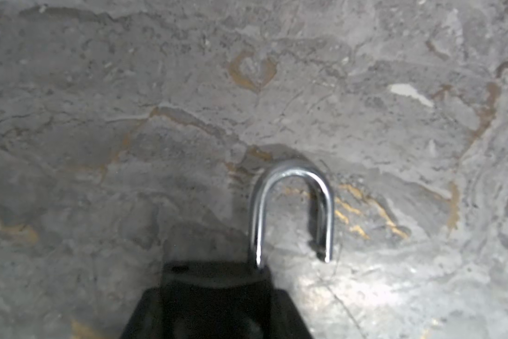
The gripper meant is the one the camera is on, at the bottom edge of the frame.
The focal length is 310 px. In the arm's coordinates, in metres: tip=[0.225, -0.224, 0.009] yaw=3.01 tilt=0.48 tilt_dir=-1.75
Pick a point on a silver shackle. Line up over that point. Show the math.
Silver shackle: at (289, 168)
Where the gripper would land: (216, 314)
Offset right in the image ≈ 0.023 m
Offset up in the image ≈ 0.040 m
Image right, in the arm's axes = (cos(yaw), sin(yaw)) = (cos(3.01), sin(3.01)) = (-0.991, 0.131)
Image up, in the arm's axes = (-sin(yaw), cos(yaw)) = (-0.131, -0.991)
Move = offset right * image right + offset up * image up = 0.023 * (-0.991, 0.131) + 0.040 * (-0.131, -0.991) = (-0.028, -0.037) m
Goal = tip + move = (0.225, -0.224) + (-0.028, -0.037) = (0.197, -0.261) m
Length of the move = sqrt((-0.028)^2 + (-0.037)^2) = 0.046 m
Lined up already (within 0.02 m)? 0.046 >= 0.02, so no
